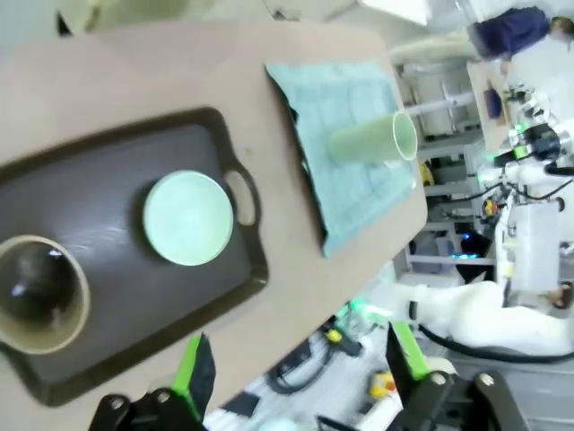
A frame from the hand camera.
> how far apart point (241, 160) and point (21, 331)
[inches]
About 15.3 inches, straight-line.
> What's the distance from my viewpoint to point (532, 58) (inches)?
Roughly 125.6 inches from the viewpoint.
> Point (21, 331) further away than point (188, 122)?
No
> What is the distance between the camera and point (251, 397) (inches)?
Around 25.9 inches.
> Point (532, 58) and point (188, 122): distance (inches)?
Straight line: 197.4 inches.
> Distance from point (140, 60) to point (251, 397) (inches)?
approx 27.1 inches
> From this vantage point, how far off is point (241, 160) (inches)?
It's about 19.6 inches away.
